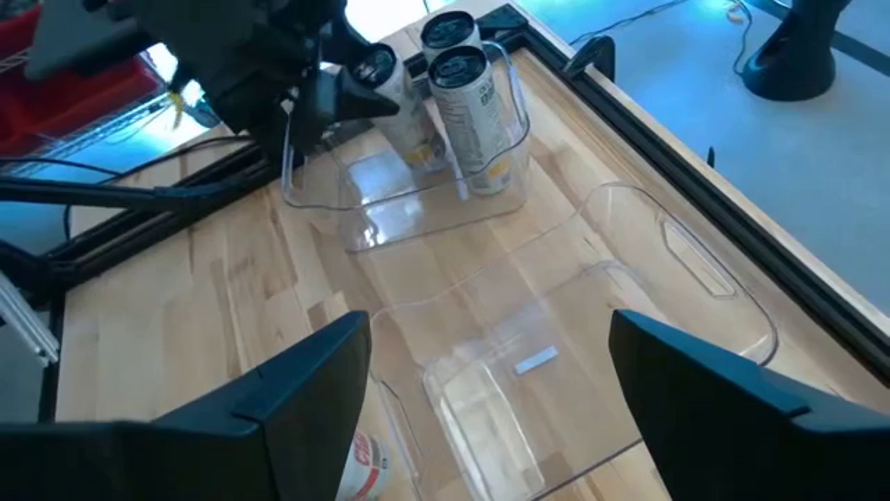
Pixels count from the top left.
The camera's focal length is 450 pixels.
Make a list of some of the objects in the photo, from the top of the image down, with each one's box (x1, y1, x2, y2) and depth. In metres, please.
silver beverage can: [420, 11, 481, 63]; 0.427 m
clear plastic bin: [282, 42, 530, 250]; 0.575 m
silver beverage can: [349, 43, 448, 173]; 0.475 m
silver beverage can: [428, 46, 510, 195]; 0.390 m
red plastic bin: [10, 57, 161, 138]; 1.987 m
red plastic bin: [0, 89, 44, 156]; 1.925 m
wire shelf: [0, 89, 171, 177]; 2.067 m
clear plastic bin: [371, 184, 777, 501]; 0.408 m
white and red can: [337, 430, 391, 501]; 0.346 m

